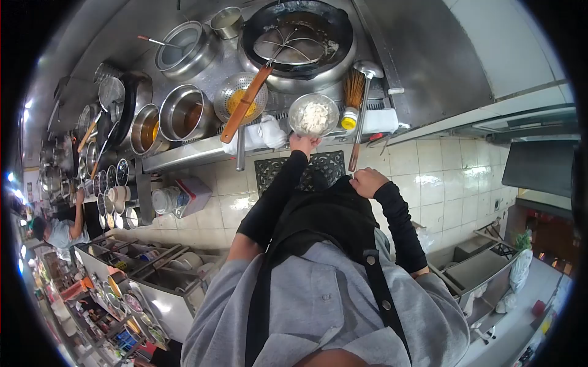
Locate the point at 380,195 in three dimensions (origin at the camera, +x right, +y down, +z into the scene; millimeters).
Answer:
(196, 17, 423)

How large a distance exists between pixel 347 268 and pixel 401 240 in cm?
23.4

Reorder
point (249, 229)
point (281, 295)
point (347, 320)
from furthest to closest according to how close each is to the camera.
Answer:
1. point (249, 229)
2. point (281, 295)
3. point (347, 320)

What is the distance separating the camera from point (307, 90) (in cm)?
74.6

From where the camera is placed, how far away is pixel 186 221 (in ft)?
5.597

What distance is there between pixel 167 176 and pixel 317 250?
198.3cm

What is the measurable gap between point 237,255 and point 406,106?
32.58 inches

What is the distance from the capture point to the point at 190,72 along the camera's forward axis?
2.489 feet

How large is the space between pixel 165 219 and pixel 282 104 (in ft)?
6.280

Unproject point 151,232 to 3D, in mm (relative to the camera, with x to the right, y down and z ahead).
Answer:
(-1872, 558, 1797)

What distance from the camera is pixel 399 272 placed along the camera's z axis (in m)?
0.237

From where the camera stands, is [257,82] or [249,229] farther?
[257,82]

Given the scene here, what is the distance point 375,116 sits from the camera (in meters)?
0.680

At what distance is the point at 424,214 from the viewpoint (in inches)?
58.92

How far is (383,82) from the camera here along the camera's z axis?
0.721m

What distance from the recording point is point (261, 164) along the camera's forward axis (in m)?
1.566

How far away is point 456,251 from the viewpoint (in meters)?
1.451

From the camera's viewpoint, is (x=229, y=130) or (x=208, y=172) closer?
(x=229, y=130)

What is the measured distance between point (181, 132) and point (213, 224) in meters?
1.163

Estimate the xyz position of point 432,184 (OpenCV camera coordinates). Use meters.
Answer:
(1.270, -0.035, 1.472)

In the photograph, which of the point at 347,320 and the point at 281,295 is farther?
the point at 281,295

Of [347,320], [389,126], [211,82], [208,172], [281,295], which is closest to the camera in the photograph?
[347,320]

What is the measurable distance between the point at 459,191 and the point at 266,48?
6.928 ft
